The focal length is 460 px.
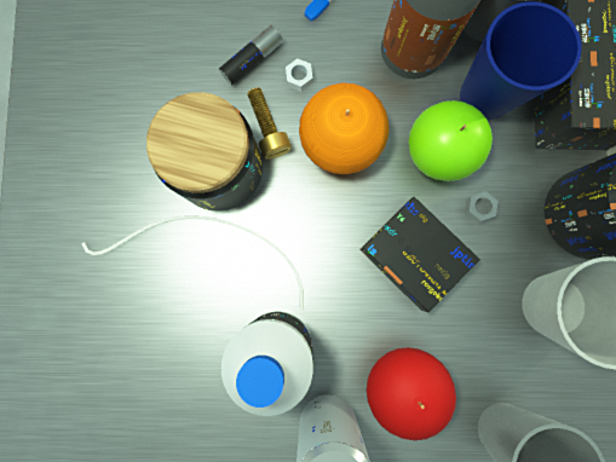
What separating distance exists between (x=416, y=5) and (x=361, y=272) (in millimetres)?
239

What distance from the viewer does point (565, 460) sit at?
14.86 inches

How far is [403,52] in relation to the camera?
42.6 centimetres

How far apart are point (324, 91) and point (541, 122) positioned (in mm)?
218

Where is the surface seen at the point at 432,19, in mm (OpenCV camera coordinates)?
(99, -169, 363)

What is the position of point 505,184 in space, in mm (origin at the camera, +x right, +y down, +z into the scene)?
(195, -47, 457)

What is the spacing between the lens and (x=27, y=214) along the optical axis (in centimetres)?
45.7

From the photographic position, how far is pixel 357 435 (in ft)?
1.130

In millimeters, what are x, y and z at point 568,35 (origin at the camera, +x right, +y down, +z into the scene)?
(211, -159, 374)

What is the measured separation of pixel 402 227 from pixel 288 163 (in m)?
0.130

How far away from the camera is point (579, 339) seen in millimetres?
419

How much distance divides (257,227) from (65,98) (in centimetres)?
24.5

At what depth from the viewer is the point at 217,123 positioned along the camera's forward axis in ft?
1.200

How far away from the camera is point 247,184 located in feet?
1.341

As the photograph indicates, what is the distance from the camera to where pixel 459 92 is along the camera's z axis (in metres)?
0.467

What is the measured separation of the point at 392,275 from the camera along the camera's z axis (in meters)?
0.419

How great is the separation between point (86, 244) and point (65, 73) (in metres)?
0.185
